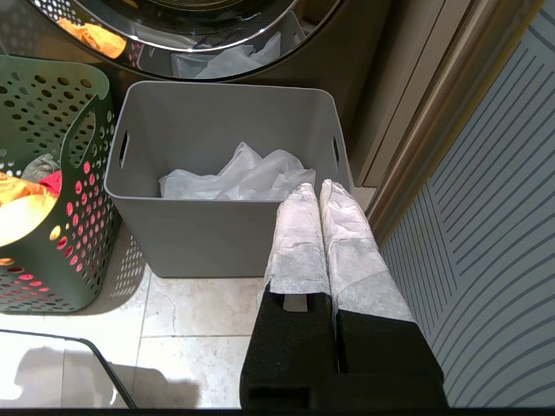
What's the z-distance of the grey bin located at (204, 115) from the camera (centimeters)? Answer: 71.5 cm.
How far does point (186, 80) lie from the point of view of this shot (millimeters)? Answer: 664 mm.
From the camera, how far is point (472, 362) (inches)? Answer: 12.4 in.
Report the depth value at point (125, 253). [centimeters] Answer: 78.8 cm.
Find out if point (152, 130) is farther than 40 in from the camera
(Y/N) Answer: N.
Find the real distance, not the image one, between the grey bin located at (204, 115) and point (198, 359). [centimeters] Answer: 44.7 cm.
